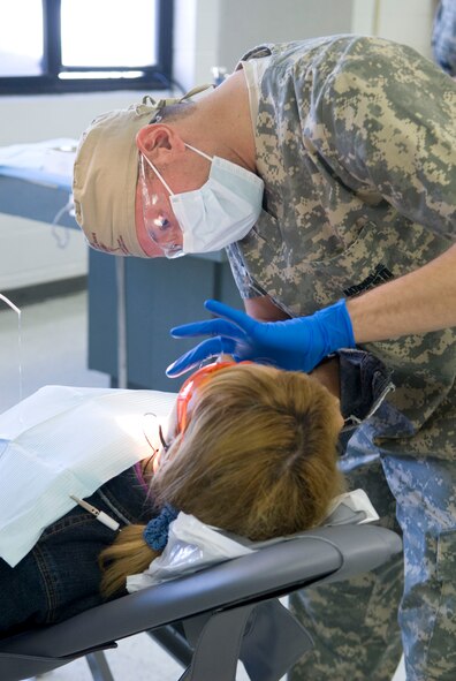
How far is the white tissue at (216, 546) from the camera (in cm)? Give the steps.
Edge pixels: (126, 580), (373, 507)
True size ≈ 32.5 cm
Size in the image = √((373 − 126)² + (580 − 507)²) = 258 px
Focal length ≈ 960 px
Depth = focal length × true size / size in the image = 960 × 32.5 / 258 = 120.9 cm
